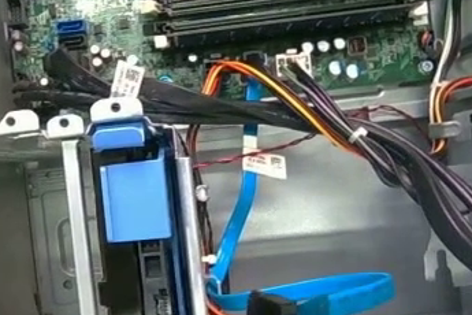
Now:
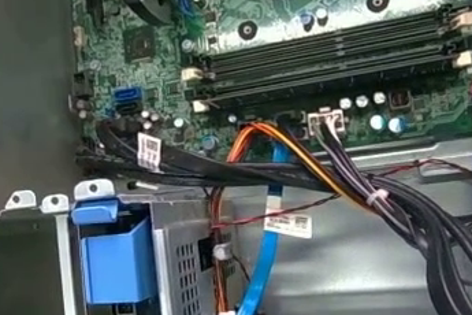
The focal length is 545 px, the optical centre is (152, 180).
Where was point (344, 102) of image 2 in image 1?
[305, 45]
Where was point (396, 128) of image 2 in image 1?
[352, 73]
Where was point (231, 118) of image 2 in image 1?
[192, 57]
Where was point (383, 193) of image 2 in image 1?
[364, 132]
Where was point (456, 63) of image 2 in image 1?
[412, 13]
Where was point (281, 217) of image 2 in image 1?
[258, 157]
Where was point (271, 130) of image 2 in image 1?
[246, 68]
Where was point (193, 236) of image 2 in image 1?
hidden
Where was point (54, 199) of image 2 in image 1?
[62, 121]
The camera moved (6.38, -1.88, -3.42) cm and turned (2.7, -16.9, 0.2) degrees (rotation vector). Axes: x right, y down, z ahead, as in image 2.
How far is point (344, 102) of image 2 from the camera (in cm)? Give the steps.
Same point in image 1: (305, 45)
Lens distortion: small
Without the rotation = (305, 45) rotated by (-2.7, 16.9, -0.2) degrees = (497, 54)
Disparity in x = 497 − 344 = 153 px
Pixels from centre = 497 − 152 = 345 px
Depth = (focal length × move right − pixels from centre × move ahead) ÷ disparity = (545 × 6.38 − 345 × (-3.42)) ÷ 153 = (3477.1 − (-1179.9)) ÷ 153 = 4657 ÷ 153 = 30.4 cm
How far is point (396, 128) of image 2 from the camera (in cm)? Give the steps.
Same point in image 1: (352, 73)
Lens distortion: small
Without the rotation = (352, 73) rotated by (-2.7, 16.9, -0.2) degrees = (560, 82)
Disparity in x = 560 − 396 = 164 px
Pixels from centre = 560 − 152 = 408 px
Depth = (focal length × move right − pixels from centre × move ahead) ÷ disparity = (545 × 6.38 − 408 × (-3.42)) ÷ 164 = (3477.1 − (-1395.36)) ÷ 164 = 4872.46 ÷ 164 = 29.7 cm
